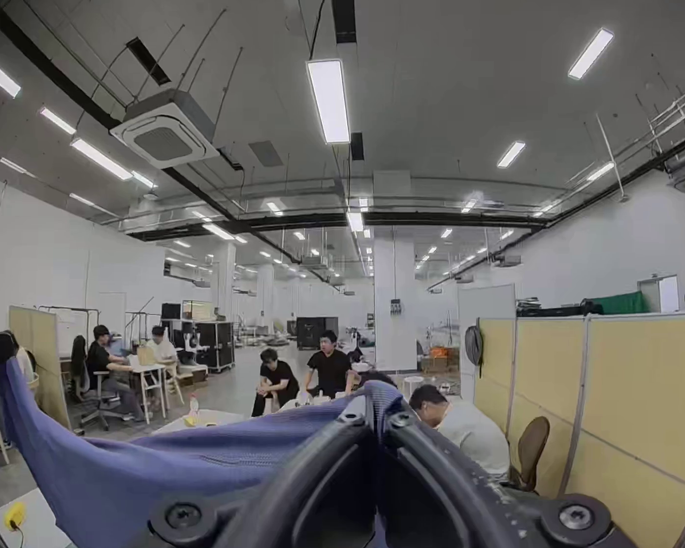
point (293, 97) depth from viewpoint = 448 cm.
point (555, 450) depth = 121 cm.
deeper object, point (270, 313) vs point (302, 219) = Point (270, 313).
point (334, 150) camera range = 594 cm.
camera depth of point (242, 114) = 485 cm.
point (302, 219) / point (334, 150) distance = 175 cm.
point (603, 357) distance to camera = 97 cm.
